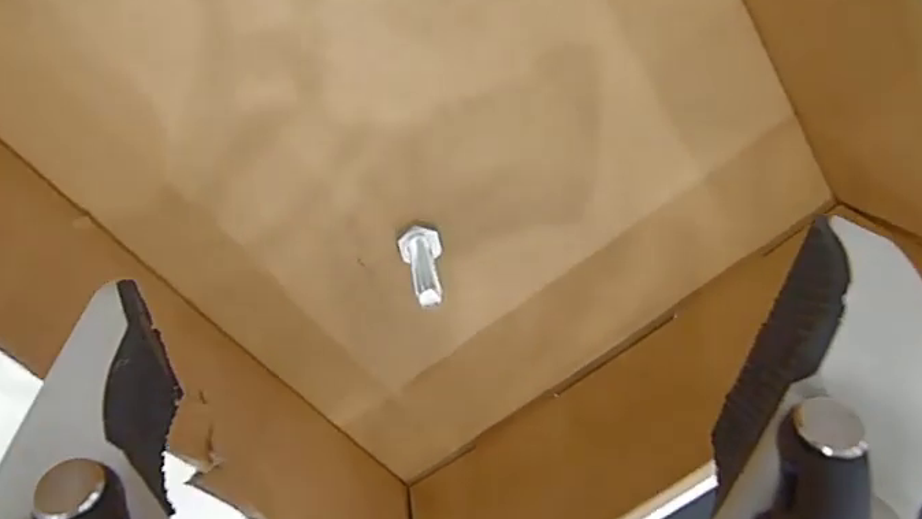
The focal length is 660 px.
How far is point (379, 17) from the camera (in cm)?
19.1
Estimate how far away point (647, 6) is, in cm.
20.2
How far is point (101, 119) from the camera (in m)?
0.190
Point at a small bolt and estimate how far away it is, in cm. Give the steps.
Pixel: (423, 270)
Endpoints: (419, 223), (421, 307)
Apparent size = √((421 − 419)² + (307 − 223)²) = 84 px
Physical size ≈ 3.0 cm
Distance from the camera = focal length × physical size ÷ apparent size = 660 × 3.0 ÷ 84 = 23.6 cm
